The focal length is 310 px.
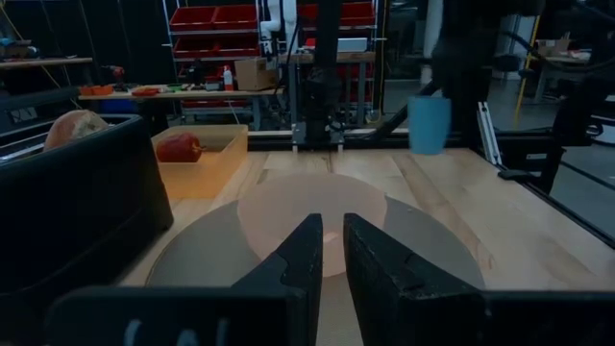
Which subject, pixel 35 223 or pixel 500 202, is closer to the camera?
pixel 35 223

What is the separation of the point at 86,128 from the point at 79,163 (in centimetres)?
6.0

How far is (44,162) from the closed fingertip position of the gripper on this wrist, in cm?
29.2

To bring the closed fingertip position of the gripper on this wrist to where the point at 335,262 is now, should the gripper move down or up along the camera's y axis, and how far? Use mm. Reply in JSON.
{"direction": "down", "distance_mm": 76}

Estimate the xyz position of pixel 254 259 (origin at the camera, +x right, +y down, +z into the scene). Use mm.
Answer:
(-68, 103, 380)

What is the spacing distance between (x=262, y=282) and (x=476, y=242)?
0.417 metres

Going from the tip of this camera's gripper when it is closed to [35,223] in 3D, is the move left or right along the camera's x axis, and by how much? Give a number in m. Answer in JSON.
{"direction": "left", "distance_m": 0.245}

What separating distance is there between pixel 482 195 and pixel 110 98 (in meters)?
3.692

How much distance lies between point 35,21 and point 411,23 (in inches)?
188.34

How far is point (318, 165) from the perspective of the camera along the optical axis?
0.687 m

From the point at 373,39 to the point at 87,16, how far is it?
11.154ft

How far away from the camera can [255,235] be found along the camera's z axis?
332mm

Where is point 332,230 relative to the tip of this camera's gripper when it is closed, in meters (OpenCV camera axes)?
(0.022, 0.055, 0.316)

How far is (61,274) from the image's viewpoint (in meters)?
0.287

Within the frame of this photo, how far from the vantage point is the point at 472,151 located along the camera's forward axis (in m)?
0.759

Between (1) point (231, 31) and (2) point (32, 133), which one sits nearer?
(2) point (32, 133)

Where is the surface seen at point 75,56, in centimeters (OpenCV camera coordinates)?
(-289.4, -147.7, 379.5)

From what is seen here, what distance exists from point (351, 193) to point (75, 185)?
0.312 metres

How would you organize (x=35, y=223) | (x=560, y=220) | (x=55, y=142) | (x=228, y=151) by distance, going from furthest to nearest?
1. (x=228, y=151)
2. (x=560, y=220)
3. (x=55, y=142)
4. (x=35, y=223)

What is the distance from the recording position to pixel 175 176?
21.08 inches

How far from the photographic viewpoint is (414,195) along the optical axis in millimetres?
539

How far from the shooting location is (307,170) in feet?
2.158

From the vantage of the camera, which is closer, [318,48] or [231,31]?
[318,48]

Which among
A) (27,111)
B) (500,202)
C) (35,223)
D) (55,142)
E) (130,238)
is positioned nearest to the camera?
(35,223)

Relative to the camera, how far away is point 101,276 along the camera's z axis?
13.01 inches

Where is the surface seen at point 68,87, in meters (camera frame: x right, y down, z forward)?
(-2.639, -0.963, 3.365)

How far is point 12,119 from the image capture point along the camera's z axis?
133.85 inches
